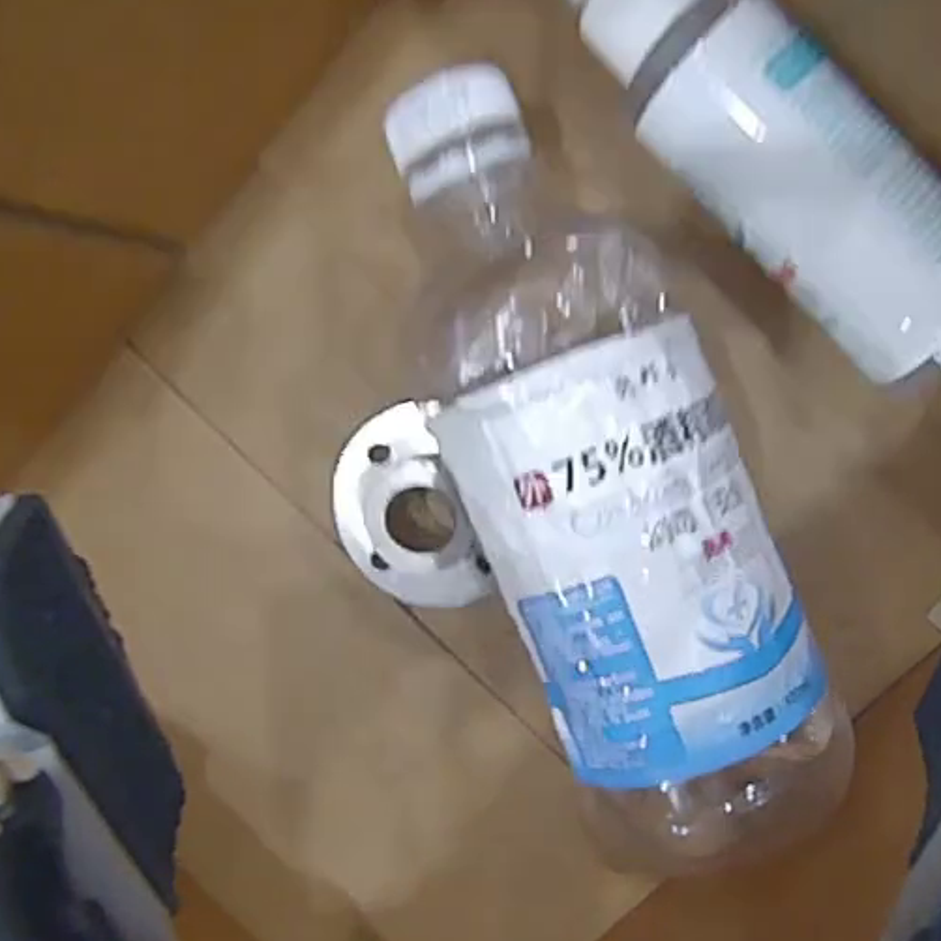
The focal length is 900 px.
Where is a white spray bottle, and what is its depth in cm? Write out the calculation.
Location: (801, 165)
Edge pixels: (683, 185), (823, 50)
Size in the image = √((823 - 683)² + (185 - 50)²) = 194 px
Real size ≈ 3.9 cm
Distance = focal length × real size / size in the image = 900 × 3.9 / 194 = 18.1 cm
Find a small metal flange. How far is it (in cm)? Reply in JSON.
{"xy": [394, 503], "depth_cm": 24.5}
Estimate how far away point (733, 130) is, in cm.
18.4
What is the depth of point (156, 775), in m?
0.10
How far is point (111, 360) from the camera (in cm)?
25.2
